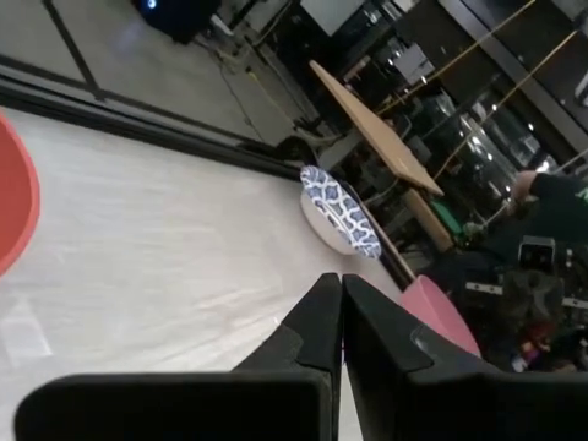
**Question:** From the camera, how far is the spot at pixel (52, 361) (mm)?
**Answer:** around 196 millimetres

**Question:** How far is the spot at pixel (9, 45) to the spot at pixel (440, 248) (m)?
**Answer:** around 2.036 metres

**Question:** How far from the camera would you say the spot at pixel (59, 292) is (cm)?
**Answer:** around 22.3 centimetres

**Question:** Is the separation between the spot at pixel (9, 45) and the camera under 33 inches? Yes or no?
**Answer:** no

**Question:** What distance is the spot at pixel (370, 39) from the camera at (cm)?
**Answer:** around 391.2 centimetres

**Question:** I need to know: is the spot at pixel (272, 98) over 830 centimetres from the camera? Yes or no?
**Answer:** no

